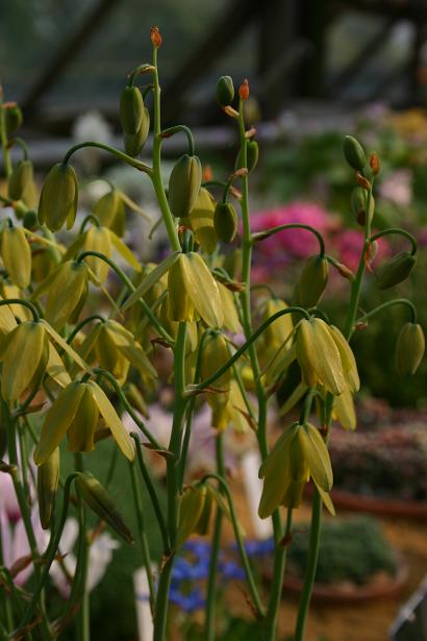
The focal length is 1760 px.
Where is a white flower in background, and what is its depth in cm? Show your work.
Location: (71, 561)
Endpoints: (55, 586), (106, 533)
Size in pixels = √((106 - 55)² + (586 - 533)²) = 74 px
True size ≈ 3.3 cm
Distance = focal length × true size / size in pixels = 1760 × 3.3 / 74 = 78.5 cm
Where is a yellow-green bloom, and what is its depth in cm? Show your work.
Location: (80, 421)
Endpoints: (42, 429), (116, 413)
Size in pixels = √((116 - 42)² + (429 - 413)²) = 76 px
True size ≈ 2.3 cm
Distance = focal length × true size / size in pixels = 1760 × 2.3 / 76 = 53.3 cm
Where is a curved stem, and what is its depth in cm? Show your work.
Location: (50, 553)
Endpoints: (23, 626), (75, 472)
Size in pixels = √((75 - 23)² + (626 - 472)²) = 163 px
True size ≈ 5.0 cm
Distance = focal length × true size / size in pixels = 1760 × 5.0 / 163 = 54.0 cm
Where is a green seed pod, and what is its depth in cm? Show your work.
Location: (48, 487)
Endpoints: (43, 528), (56, 447)
Size in pixels = √((56 - 43)² + (528 - 447)²) = 82 px
True size ≈ 2.6 cm
Distance = focal length × true size / size in pixels = 1760 × 2.6 / 82 = 55.8 cm
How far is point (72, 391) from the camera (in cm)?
52.5
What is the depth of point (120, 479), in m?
1.017
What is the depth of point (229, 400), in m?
0.601
